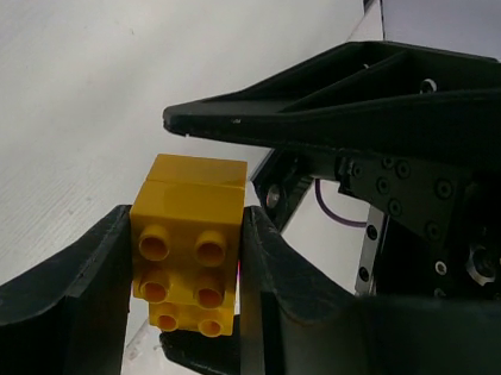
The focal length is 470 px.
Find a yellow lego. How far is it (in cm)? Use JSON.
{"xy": [187, 210], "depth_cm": 13.7}
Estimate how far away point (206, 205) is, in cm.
14.0
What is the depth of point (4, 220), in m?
0.292
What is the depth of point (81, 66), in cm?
31.4
